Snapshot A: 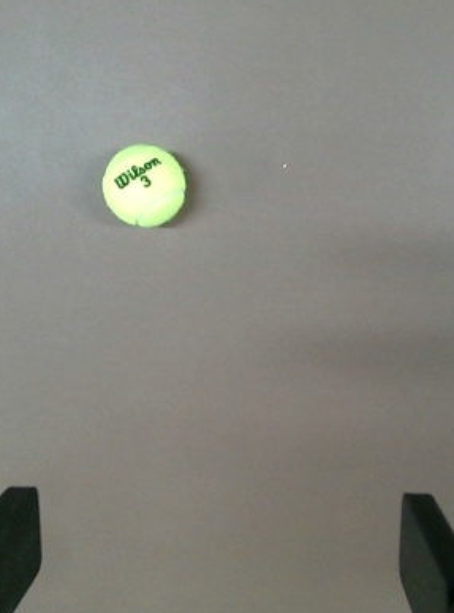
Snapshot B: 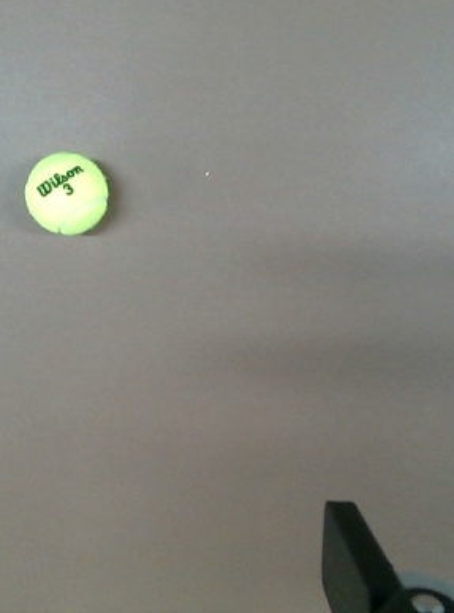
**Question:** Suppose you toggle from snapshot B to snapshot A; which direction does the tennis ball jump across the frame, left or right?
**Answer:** right

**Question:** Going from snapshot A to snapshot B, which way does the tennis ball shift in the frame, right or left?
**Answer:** left

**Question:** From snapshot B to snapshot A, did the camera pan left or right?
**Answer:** left

